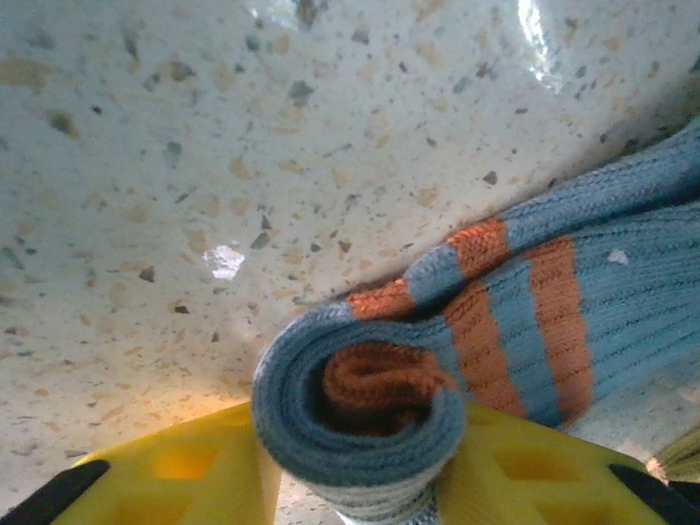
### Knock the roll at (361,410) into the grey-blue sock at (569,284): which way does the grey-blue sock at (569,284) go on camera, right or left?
right

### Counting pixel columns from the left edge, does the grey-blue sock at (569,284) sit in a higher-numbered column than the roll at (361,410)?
yes

